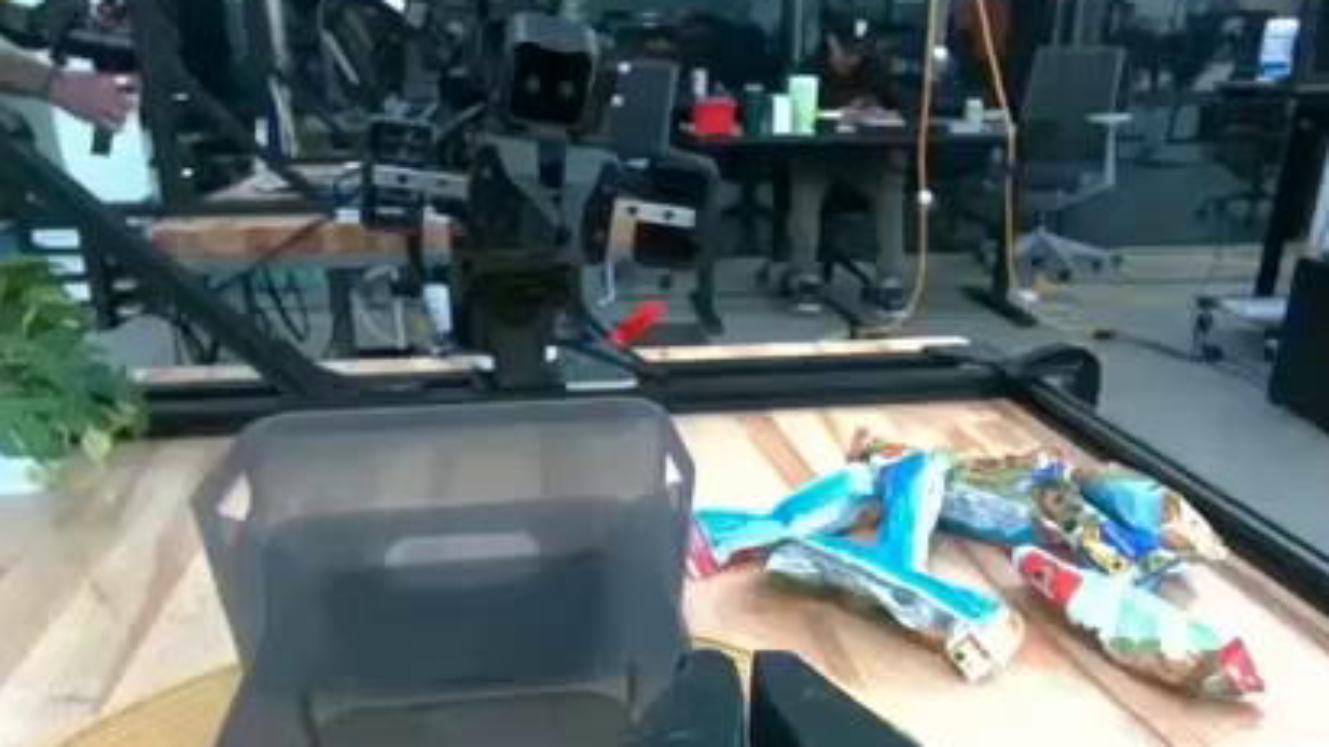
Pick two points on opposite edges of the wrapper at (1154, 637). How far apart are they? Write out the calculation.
Actual span ≈ 11.3 cm
Endpoints: (1015, 568), (1258, 689)
Apparent span = √((1258 - 1015)² + (689 - 568)²) = 271 px
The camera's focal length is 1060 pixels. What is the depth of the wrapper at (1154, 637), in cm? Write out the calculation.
Distance from the camera = focal length · actual span / apparent span = 1060 · 11.3 / 271 = 44.2 cm
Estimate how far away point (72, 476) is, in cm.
65.6
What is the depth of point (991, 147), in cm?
456.0
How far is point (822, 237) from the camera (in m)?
4.758
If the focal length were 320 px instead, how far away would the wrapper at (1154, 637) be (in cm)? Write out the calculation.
Distance from the camera = focal length · actual span / apparent span = 320 · 11.3 / 271 = 13.3 cm
